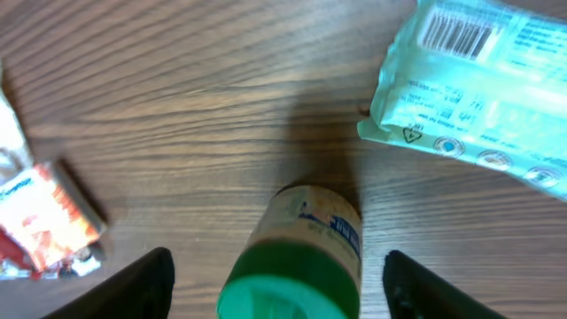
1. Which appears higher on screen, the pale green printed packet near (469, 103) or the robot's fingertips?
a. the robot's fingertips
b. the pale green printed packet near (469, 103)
b.
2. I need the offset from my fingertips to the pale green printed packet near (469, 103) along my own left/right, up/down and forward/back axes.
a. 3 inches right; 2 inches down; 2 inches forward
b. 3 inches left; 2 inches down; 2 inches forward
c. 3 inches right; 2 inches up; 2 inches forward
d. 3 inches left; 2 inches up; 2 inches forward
c.
